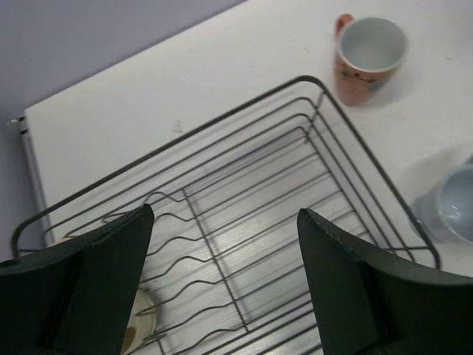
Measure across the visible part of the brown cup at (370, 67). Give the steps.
Actual size ~ 9.7 cm
Edges: (370, 97), (371, 17)
Apparent size = sqrt((371 - 370)**2 + (97 - 17)**2) = 80 px
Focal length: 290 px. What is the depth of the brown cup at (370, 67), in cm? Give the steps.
Distance from the camera = focal length * actual size / apparent size = 290 * 9.7 / 80 = 35.2 cm
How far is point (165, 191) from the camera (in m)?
0.442
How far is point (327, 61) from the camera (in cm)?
45.9
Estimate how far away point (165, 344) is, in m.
0.381
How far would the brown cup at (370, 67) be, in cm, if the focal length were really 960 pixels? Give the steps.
Distance from the camera = focal length * actual size / apparent size = 960 * 9.7 / 80 = 116.4 cm
